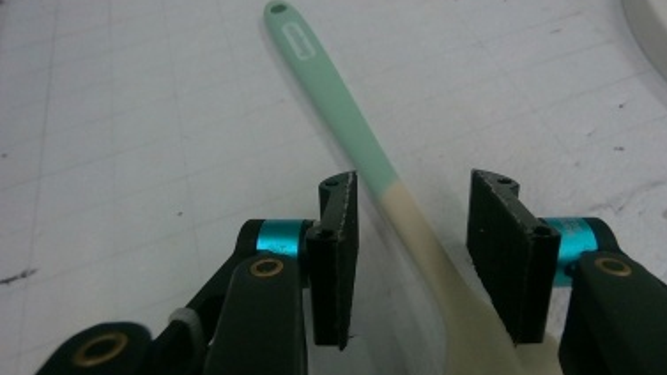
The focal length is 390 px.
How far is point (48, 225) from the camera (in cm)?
11.9
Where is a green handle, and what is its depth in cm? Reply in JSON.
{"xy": [301, 48], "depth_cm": 15.2}
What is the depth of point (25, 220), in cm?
12.1
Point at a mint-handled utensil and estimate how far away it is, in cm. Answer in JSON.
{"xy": [483, 374], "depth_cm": 9.0}
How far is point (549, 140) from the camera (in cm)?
12.7
